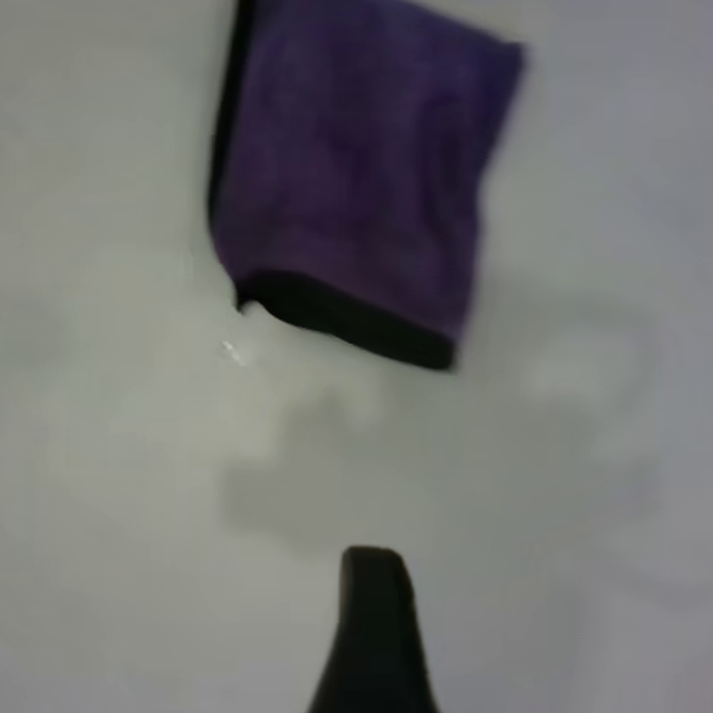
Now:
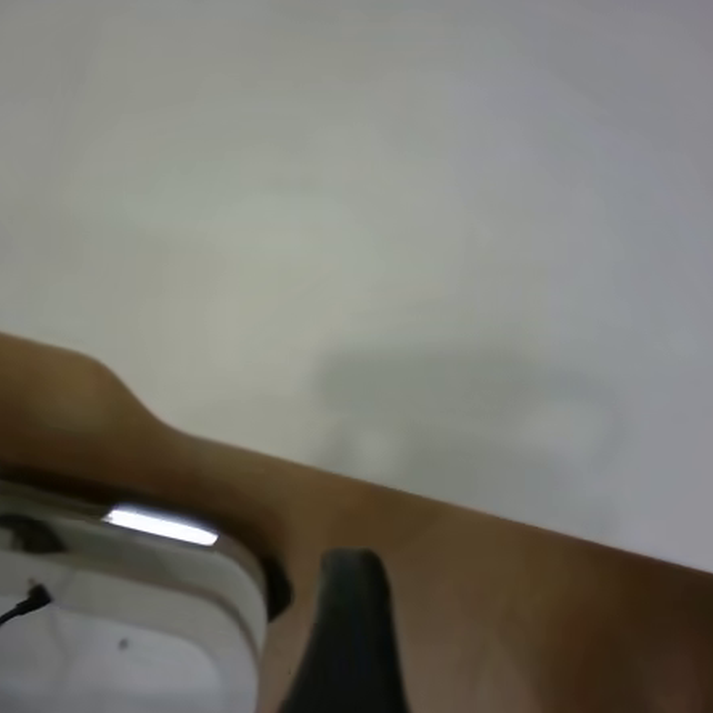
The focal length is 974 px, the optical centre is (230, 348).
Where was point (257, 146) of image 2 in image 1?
[118, 629]
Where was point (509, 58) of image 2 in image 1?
[432, 518]
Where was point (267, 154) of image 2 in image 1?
[130, 640]
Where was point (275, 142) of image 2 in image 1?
[140, 623]
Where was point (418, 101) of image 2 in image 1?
[319, 572]
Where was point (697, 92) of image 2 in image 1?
[665, 562]
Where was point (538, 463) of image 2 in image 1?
out of view
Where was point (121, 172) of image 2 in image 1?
out of view
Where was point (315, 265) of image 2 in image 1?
out of view
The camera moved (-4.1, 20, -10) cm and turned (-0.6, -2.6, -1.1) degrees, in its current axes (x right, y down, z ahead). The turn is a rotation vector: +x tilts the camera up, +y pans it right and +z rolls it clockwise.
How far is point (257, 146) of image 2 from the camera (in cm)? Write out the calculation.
Match in image 1: (118, 629)
Lens distortion: small
Without the rotation = (118, 629) rotated by (0.6, 2.6, 1.1) degrees = (158, 615)
Disparity in y = 615 - 146 = 469 px
Pixels from centre = 615 - 348 = 267 px
Depth = (focal length * move down - pixels from centre * move ahead) / disparity = (974 * 20 - 267 * (-10)) / 469 = (19480 - (-2670)) / 469 = 22150 / 469 = 47.2 cm
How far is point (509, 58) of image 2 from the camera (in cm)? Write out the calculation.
Match in image 1: (432, 518)
Lens distortion: small
Without the rotation = (432, 518) rotated by (0.6, 2.6, 1.1) degrees = (475, 514)
Disparity in y = 514 - 58 = 456 px
Pixels from centre = 514 - 348 = 166 px
Depth = (focal length * move down - pixels from centre * move ahead) / disparity = (974 * 20 - 166 * (-10)) / 456 = (19480 - (-1660)) / 456 = 21140 / 456 = 46.4 cm
